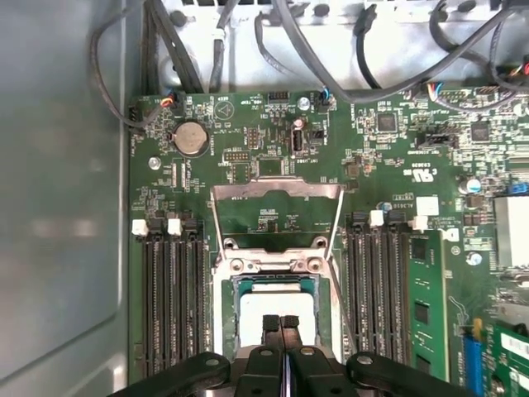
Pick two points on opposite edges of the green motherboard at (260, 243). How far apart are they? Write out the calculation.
Actual size ≈ 22.4 cm
Endpoints: (130, 243), (497, 243)
Size in the image = 497 − 130 = 367 px
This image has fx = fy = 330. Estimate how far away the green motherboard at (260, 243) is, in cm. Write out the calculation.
Depth = focal length × actual size ÷ size in the image = 330 × 22.4 ÷ 367 = 20.1 cm
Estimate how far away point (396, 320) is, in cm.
19.3
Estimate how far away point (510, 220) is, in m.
0.189
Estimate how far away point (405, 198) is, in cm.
20.1
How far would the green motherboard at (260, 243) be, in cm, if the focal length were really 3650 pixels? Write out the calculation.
Depth = focal length × actual size ÷ size in the image = 3650 × 22.4 ÷ 367 = 222.8 cm
